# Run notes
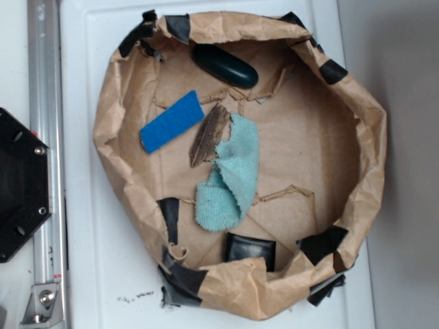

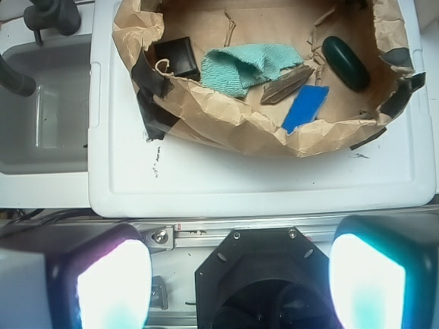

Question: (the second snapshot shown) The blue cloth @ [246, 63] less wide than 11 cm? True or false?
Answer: true

